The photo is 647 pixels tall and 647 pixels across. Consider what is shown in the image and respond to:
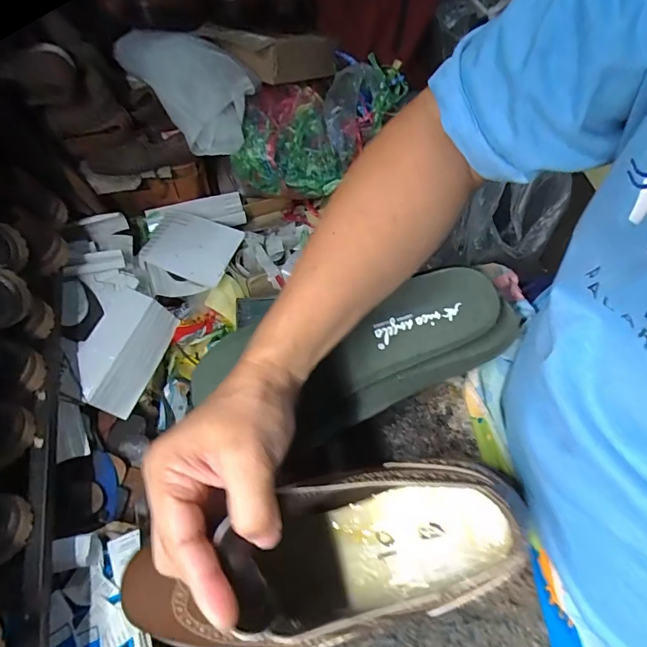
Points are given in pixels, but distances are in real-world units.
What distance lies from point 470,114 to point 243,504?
0.862 ft

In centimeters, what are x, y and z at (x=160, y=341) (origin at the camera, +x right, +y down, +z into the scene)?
(-31.5, 3.6, 81.6)

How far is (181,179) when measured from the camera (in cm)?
87.1

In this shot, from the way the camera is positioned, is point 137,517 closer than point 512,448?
No

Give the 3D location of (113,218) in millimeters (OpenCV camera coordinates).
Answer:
(-407, -203, 817)

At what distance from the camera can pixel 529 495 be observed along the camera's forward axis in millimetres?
302

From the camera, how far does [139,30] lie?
71.1 centimetres

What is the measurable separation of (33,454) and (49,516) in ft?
0.288

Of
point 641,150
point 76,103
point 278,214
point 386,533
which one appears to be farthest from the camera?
point 278,214

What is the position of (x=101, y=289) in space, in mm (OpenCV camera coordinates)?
(-415, -64, 790)

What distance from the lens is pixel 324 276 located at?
0.278 m

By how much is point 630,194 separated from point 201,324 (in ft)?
2.478

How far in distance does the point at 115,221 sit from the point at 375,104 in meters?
0.556

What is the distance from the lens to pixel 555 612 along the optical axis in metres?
0.293

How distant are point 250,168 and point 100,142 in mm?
270

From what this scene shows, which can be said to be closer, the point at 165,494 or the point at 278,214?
the point at 165,494

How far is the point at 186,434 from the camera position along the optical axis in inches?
9.04

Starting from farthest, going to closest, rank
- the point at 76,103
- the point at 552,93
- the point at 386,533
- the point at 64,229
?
1. the point at 64,229
2. the point at 76,103
3. the point at 386,533
4. the point at 552,93

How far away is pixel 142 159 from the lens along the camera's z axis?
0.821 metres

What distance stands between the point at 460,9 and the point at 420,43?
111 mm

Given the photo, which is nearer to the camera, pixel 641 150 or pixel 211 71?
pixel 641 150

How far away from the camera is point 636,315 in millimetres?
222

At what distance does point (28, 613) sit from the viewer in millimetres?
508
